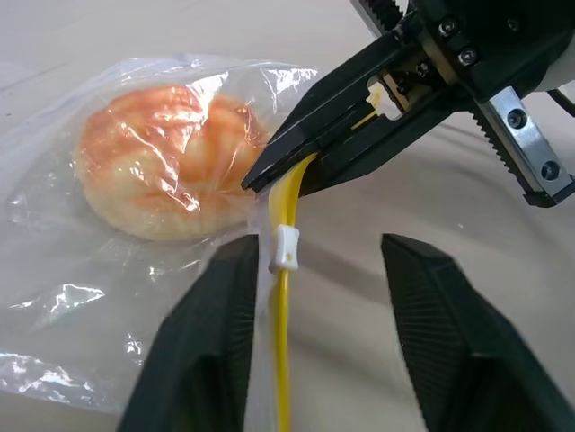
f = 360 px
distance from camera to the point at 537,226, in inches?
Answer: approx. 6.7 in
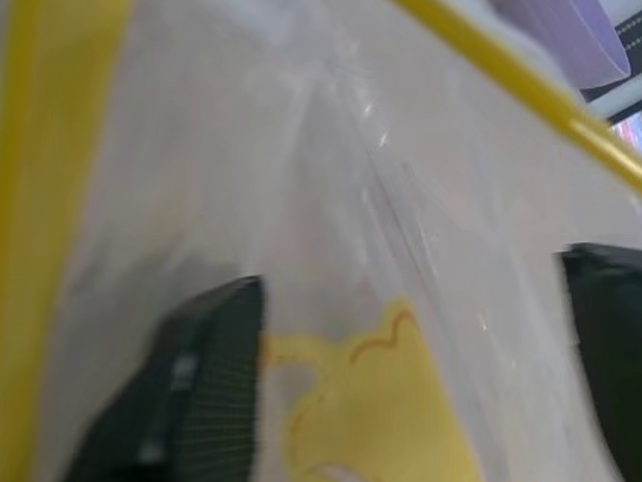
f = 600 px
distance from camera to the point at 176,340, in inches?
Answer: approx. 3.1 in
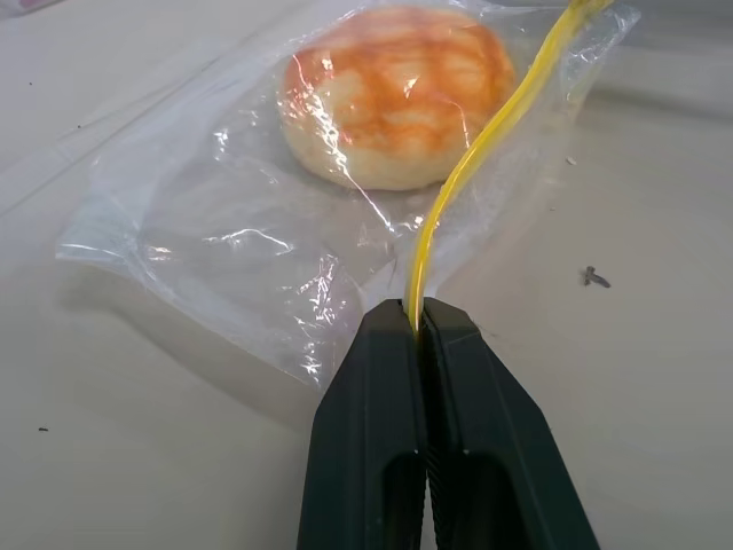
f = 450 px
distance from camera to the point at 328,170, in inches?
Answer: approx. 5.7 in
